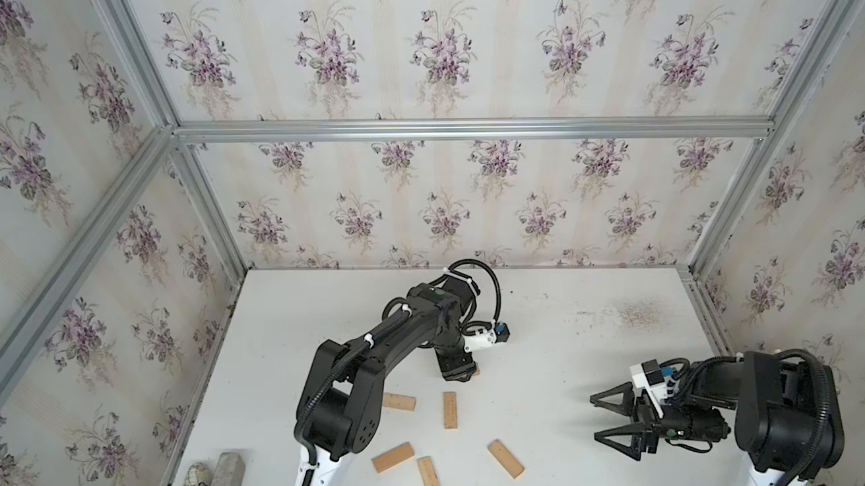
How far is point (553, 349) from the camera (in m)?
1.079
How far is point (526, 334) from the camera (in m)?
1.101
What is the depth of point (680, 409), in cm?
81.4
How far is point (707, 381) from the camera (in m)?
0.759
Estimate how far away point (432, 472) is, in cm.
88.7
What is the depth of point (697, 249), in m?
1.248
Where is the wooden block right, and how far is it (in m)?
(504, 455), 0.913 m
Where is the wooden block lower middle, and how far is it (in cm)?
(431, 483), 87.3 cm
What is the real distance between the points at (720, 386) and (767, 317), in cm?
44.9
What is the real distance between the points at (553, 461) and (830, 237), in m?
0.643
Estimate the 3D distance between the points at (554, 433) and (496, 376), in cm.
17.2
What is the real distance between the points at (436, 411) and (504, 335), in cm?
20.8
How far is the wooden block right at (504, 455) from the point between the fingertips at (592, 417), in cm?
18.5
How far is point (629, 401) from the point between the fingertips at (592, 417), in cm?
8.6
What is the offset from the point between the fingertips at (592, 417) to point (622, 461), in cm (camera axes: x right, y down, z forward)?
3.4, 6.1, -5.2
